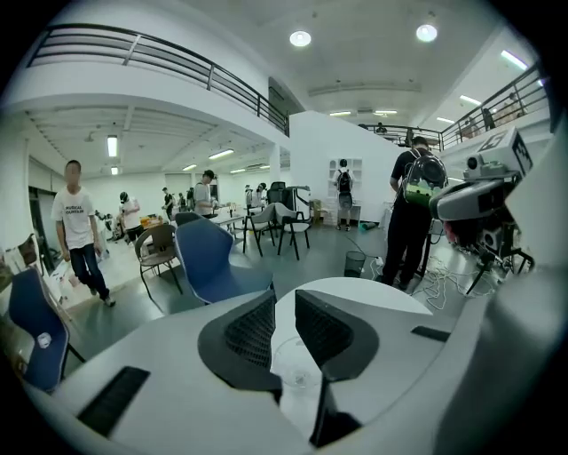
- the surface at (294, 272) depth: 1.82 meters.
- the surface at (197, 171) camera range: 6.45 meters.
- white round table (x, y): (377, 296)
